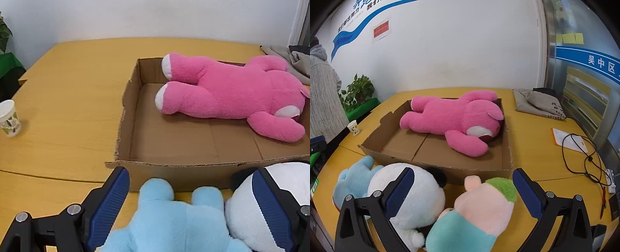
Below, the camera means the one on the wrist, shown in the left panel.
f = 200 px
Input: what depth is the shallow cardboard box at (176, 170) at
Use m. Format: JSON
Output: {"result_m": 0.254}
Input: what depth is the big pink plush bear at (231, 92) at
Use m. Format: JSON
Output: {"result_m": 0.384}
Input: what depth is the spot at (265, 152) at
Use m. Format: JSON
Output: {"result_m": 0.360}
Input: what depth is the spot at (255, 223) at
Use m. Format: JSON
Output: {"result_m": 0.184}
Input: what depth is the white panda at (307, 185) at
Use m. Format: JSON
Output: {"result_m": 0.177}
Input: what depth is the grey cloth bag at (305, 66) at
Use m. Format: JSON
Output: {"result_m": 0.602}
